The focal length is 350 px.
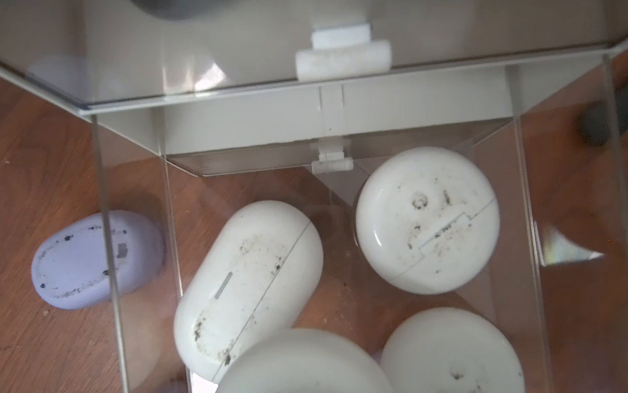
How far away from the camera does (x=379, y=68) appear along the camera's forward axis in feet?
0.26

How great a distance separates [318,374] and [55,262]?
0.512 ft

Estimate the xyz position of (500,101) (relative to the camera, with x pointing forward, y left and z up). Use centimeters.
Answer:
(14.6, -7.5, 3.5)

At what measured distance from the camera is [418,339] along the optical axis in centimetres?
12.0

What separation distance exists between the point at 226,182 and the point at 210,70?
11.0cm

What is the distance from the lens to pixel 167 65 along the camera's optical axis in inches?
3.32

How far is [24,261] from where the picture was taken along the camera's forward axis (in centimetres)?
19.2

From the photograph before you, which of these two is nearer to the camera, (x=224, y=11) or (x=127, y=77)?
(x=224, y=11)

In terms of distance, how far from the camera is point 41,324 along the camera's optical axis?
7.43 inches

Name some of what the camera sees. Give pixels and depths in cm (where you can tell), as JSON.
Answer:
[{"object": "pulled-out clear drawer", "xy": [578, 309]}, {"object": "round white case", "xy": [299, 386], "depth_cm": 7.5}]

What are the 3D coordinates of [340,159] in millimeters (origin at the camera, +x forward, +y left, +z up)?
(169, -12, 16)

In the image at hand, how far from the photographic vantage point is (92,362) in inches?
7.32

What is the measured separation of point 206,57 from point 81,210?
0.519 feet

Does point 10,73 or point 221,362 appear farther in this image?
point 221,362

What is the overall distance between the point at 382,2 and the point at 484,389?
0.11 m

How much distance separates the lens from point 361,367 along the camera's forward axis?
80mm

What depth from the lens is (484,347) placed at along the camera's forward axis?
117mm

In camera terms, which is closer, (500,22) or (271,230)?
(500,22)
